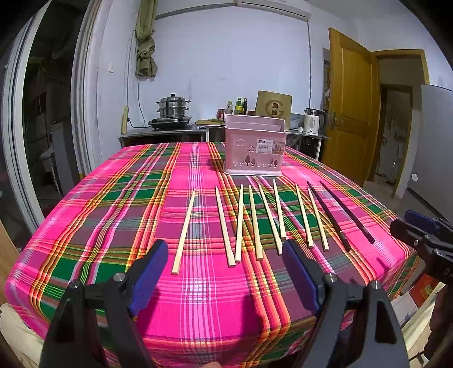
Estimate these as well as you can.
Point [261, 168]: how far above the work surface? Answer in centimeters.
Around 1.5 centimeters.
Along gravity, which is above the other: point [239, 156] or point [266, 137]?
Point [266, 137].
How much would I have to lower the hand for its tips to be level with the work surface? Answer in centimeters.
Around 5.9 centimeters.
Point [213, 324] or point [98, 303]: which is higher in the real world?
Point [98, 303].
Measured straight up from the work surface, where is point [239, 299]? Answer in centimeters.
Around 0.0 centimeters.
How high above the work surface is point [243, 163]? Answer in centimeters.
Around 2.7 centimeters.
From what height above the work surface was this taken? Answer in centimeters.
Around 15.1 centimeters.
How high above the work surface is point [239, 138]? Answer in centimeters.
Around 8.5 centimeters.
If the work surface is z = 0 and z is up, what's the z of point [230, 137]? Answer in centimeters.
Around 8.8 centimeters.
